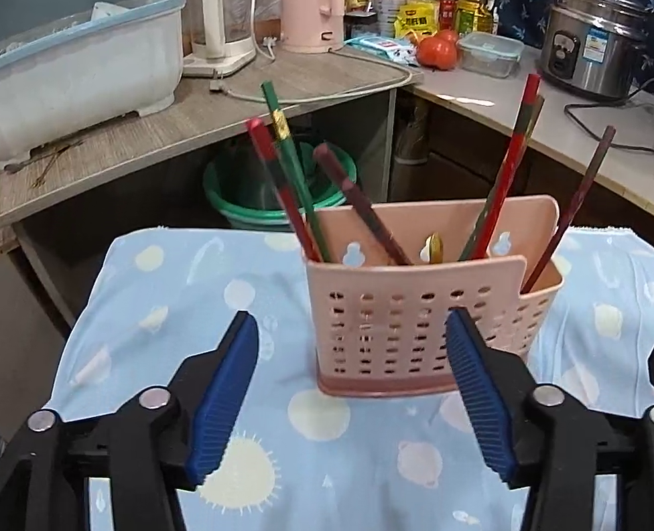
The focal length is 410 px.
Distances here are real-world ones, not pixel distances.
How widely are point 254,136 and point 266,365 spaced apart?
23.6 cm

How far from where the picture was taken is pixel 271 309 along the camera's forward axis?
1.287 feet

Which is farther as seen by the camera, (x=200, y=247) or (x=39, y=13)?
(x=39, y=13)

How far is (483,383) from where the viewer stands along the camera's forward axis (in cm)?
8.7

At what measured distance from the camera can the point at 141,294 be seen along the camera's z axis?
398 mm

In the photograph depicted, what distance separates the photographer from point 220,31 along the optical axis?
673 mm

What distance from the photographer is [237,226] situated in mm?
830

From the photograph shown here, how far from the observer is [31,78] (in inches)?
16.66

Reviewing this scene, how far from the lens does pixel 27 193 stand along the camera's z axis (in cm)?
44.9

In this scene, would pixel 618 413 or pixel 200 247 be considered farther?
pixel 200 247

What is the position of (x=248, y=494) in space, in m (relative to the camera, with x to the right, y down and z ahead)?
(-0.060, 0.173, 0.272)

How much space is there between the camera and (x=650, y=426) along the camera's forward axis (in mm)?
58

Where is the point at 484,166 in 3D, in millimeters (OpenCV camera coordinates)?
(351, -216, 854)

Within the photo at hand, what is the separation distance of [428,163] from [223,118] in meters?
0.58

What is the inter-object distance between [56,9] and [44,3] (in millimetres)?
30

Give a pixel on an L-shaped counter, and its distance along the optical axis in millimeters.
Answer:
(469, 94), 733 millimeters

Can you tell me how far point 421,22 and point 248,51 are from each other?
44.5cm

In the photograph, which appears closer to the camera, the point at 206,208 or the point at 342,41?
the point at 342,41
